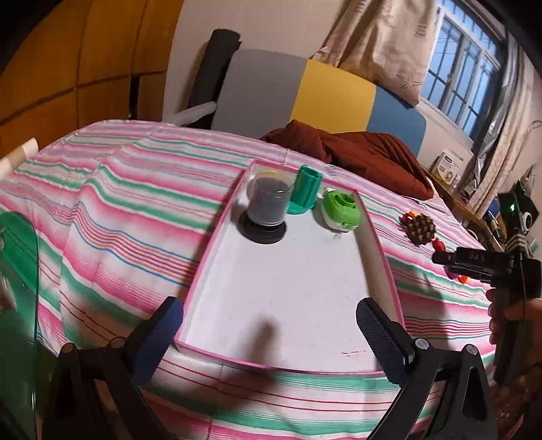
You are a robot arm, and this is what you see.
Farther one, pixel x=358, y=118 or pixel x=341, y=250? Answer: Pixel x=358, y=118.
Depth check: is pixel x=147, y=103 in front of pixel x=254, y=156 from the camera's point of view? Write 1 for yes and 0 for no. Answer: 0
Find the distance between pixel x=185, y=159 and the camera. Answer: Around 34.0cm.
Depth of pixel x=305, y=357 from the viewer? Answer: Around 14.5cm.
Estimate the camera's range to pixel x=208, y=155. Answer: Around 36.6cm.
Measure pixel x=147, y=103 to pixel x=358, y=118, straight line. Answer: Around 118.5cm.
